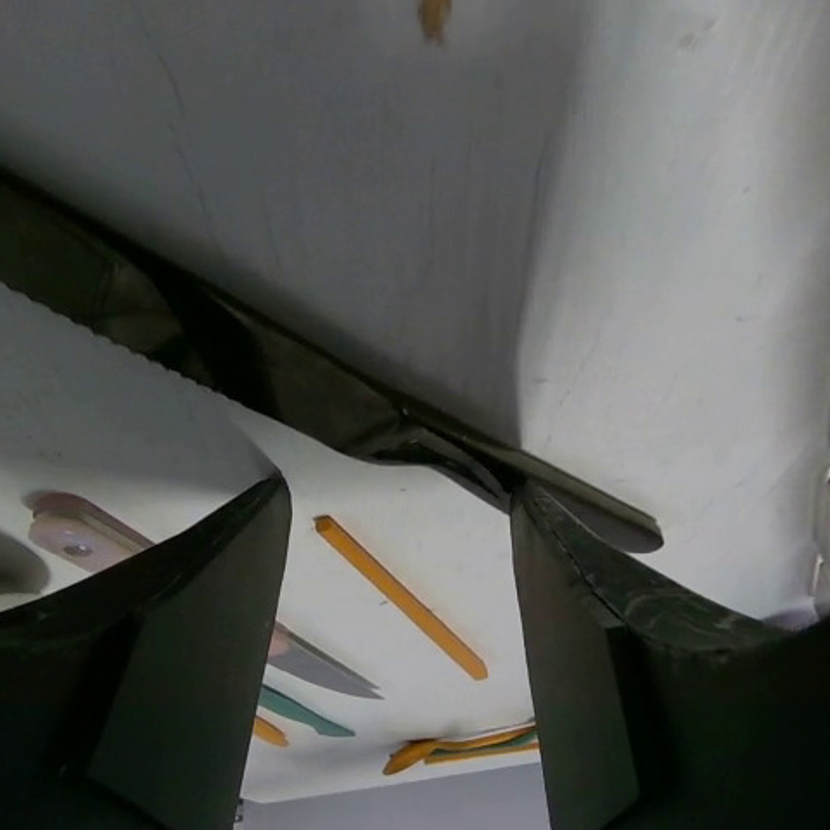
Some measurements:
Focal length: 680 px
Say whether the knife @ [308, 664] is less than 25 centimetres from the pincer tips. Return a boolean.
true
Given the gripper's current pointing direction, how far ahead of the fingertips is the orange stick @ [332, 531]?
0.5 centimetres
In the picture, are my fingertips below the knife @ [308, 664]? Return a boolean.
false
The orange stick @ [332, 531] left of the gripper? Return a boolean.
true
